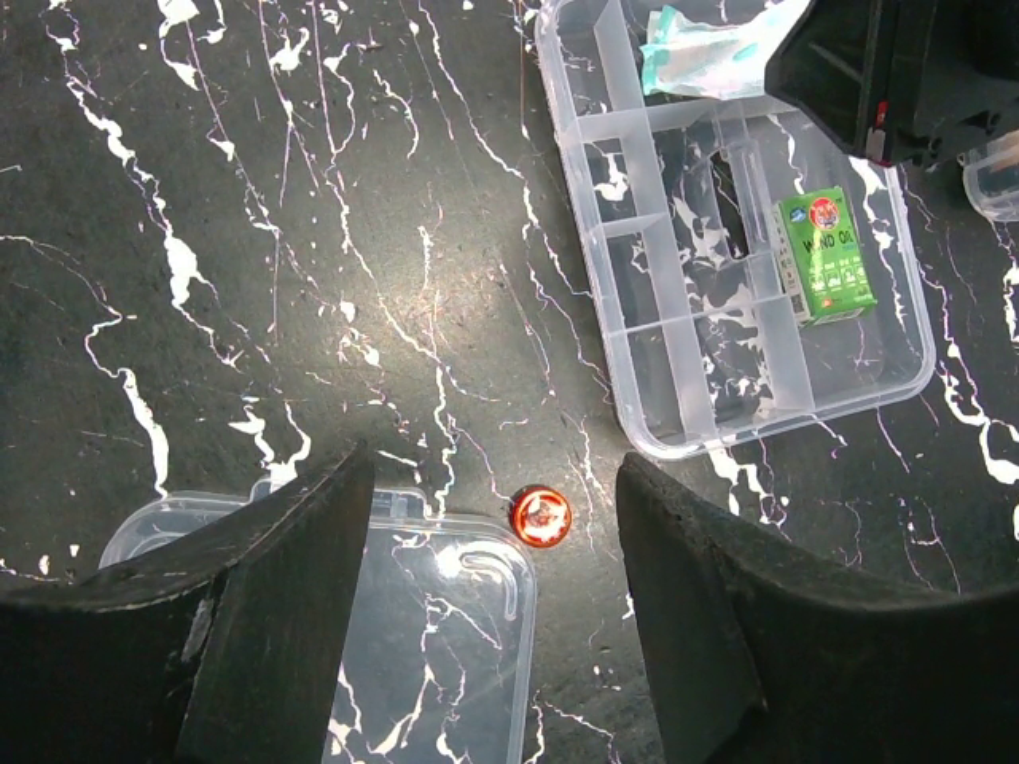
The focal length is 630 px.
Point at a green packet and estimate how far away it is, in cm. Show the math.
Position in the image: (825, 282)
Opposite edges: (802, 196), (837, 320)
Size in the image = √((837 - 802)² + (320 - 196)²) = 129 px
Physical size ≈ 5.8 cm
Depth = focal length × physical size / size in the image = 630 × 5.8 / 129 = 28.3 cm
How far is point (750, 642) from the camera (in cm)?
7.0
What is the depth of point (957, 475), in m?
0.318
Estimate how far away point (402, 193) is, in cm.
26.8
